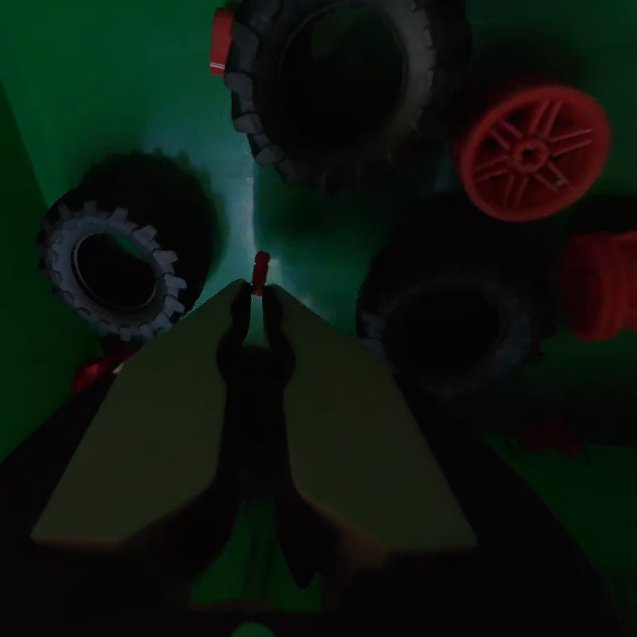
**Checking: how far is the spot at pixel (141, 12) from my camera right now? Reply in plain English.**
It's about 4.9 inches away.

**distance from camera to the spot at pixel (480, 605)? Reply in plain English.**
Around 2.4 inches.

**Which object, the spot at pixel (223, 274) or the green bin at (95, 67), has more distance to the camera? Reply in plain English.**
That would be the spot at pixel (223, 274).

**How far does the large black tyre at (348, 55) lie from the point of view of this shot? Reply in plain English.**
The large black tyre at (348, 55) sits about 4.9 inches away.

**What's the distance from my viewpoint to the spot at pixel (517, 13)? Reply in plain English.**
Close to 4.7 inches.

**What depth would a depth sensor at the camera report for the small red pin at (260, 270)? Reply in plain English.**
5.6 inches.

